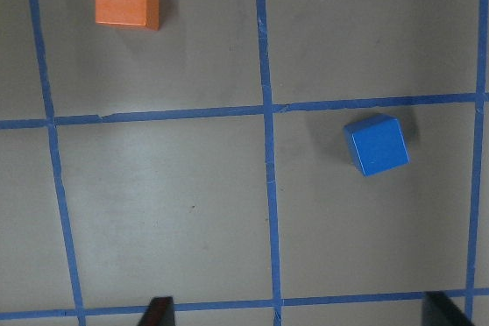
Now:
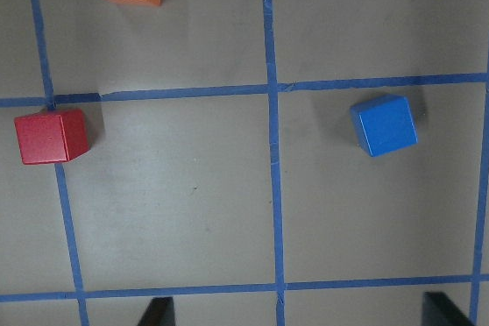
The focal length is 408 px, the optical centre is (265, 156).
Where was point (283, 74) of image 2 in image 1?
[278, 95]
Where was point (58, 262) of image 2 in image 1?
[58, 280]
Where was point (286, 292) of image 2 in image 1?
[283, 308]
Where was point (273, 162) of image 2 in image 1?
[269, 181]
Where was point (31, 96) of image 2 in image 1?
[32, 118]
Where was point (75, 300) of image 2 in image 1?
[75, 317]
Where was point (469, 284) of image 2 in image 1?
[463, 298]
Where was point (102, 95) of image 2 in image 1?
[102, 117]
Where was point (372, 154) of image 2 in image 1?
[365, 173]
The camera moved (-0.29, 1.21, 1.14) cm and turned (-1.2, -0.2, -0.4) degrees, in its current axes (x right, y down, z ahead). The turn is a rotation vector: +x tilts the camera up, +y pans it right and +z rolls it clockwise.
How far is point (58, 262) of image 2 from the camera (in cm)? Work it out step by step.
Same point in image 1: (58, 280)
Lens distortion: small
With the camera's turn undone = (58, 280) rotated by (1.2, 0.2, 0.4) degrees = (60, 269)
Shift in y = 269 - 262 = 7 px, too small to triangulate
Estimated depth ~ 49.0 cm
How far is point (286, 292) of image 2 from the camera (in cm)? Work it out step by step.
Same point in image 1: (283, 308)
Lens distortion: small
With the camera's turn undone = (283, 308) rotated by (1.2, 0.2, 0.4) degrees = (283, 298)
Shift in y = 298 - 292 = 6 px, too small to triangulate
Estimated depth ~ 49.8 cm
